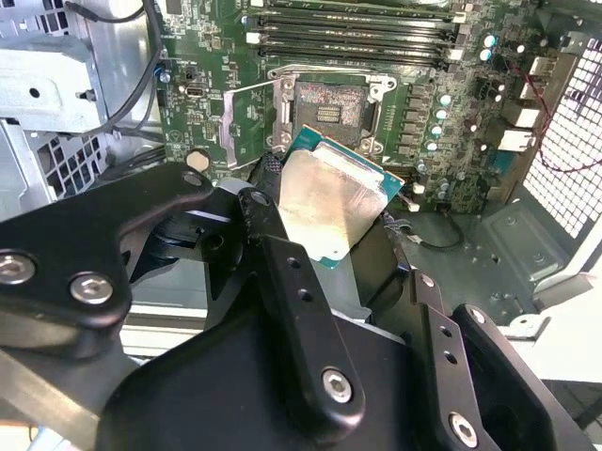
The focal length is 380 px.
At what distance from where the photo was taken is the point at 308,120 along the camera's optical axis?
1.028ft

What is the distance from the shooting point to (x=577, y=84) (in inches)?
9.88

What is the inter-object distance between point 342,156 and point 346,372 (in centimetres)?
8.6

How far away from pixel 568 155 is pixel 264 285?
26.8cm

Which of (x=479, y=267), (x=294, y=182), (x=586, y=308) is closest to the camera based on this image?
(x=294, y=182)

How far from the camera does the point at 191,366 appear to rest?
6.1 cm

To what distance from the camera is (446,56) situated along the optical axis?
0.906ft

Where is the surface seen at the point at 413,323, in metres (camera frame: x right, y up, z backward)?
(0.030, -0.026, -0.097)

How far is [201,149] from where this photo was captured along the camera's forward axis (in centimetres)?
33.3

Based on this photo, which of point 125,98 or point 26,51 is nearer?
point 26,51

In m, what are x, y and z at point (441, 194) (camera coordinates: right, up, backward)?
(0.133, 0.028, -0.347)

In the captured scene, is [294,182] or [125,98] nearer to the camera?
[294,182]

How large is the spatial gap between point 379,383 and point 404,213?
30.7cm

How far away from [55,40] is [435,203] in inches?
12.90

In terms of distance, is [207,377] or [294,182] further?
[294,182]

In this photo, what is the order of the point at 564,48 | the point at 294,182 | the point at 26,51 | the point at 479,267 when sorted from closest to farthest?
the point at 294,182 < the point at 26,51 < the point at 564,48 < the point at 479,267

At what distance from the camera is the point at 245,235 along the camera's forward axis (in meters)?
0.097

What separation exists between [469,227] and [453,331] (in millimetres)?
274

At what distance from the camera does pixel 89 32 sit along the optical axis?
0.957ft

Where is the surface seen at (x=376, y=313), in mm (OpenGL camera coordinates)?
(25, -29, -122)

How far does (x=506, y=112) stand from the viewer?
0.299m

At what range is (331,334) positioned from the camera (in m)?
0.072

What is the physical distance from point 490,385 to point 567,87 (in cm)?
25.7
